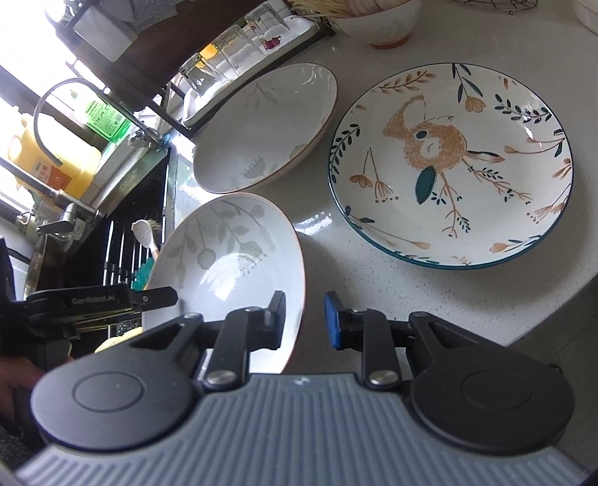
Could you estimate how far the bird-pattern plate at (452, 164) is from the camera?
Around 180 mm.
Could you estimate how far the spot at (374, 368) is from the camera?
Around 59 mm.
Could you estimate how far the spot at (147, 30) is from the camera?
Around 308 mm.
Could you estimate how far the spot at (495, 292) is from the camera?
Around 140 mm.
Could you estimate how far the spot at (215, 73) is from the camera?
Around 417 mm.
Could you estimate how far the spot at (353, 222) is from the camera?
Around 174 mm.
